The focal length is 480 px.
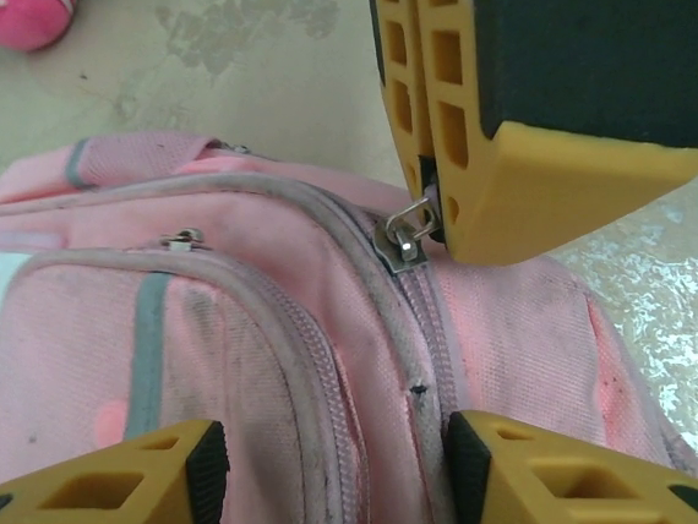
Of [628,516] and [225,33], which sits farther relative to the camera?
[225,33]

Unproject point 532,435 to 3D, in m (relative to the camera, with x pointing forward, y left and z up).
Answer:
(0.079, -0.030, -0.028)

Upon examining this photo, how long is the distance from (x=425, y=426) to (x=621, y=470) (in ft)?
0.114

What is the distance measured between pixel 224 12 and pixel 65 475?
1.329 ft

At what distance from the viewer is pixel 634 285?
236 millimetres

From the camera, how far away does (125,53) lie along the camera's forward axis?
0.400 metres

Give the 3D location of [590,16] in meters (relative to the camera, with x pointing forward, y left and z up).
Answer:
(0.049, -0.024, 0.025)

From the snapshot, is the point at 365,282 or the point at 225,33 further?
the point at 225,33

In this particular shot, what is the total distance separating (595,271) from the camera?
0.798 feet

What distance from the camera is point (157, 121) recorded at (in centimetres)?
35.9

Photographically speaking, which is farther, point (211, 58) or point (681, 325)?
point (211, 58)

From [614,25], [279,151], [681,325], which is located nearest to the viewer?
[614,25]

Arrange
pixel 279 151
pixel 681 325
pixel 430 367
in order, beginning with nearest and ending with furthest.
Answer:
1. pixel 430 367
2. pixel 681 325
3. pixel 279 151

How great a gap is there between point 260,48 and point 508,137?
1.168ft

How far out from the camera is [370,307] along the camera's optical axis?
101mm

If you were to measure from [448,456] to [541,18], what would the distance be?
0.076 m

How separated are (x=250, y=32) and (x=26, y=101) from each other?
0.698 feet

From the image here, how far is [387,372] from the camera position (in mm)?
97

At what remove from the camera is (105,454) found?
0.240 feet

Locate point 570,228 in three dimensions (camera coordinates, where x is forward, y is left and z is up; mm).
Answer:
(72, -33, 5)

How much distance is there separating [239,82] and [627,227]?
0.896 ft

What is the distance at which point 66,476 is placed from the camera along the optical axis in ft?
0.219

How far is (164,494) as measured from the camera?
63 millimetres
